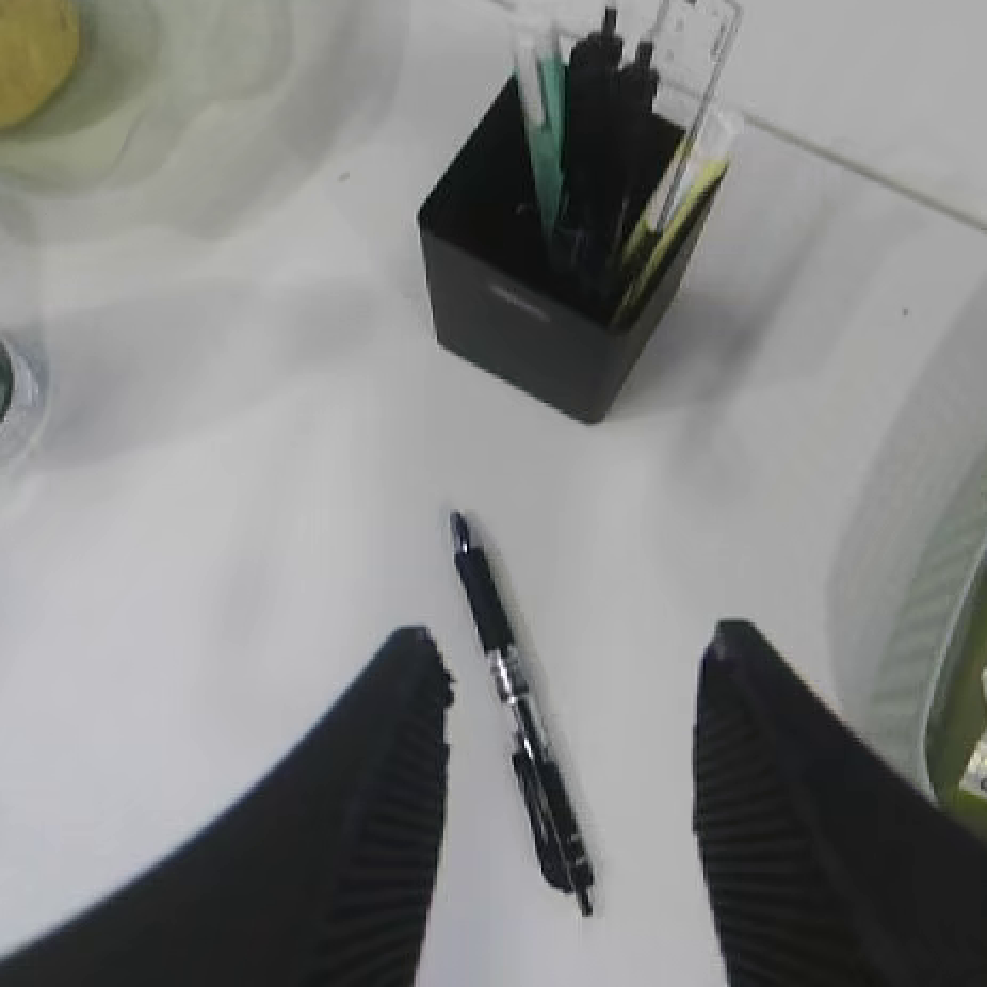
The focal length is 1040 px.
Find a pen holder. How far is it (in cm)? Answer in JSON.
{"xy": [502, 305], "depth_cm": 33.4}
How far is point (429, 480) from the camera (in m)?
0.395
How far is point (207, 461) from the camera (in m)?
0.393
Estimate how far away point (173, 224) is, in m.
0.421
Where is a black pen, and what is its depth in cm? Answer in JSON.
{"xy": [563, 860], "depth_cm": 35.2}
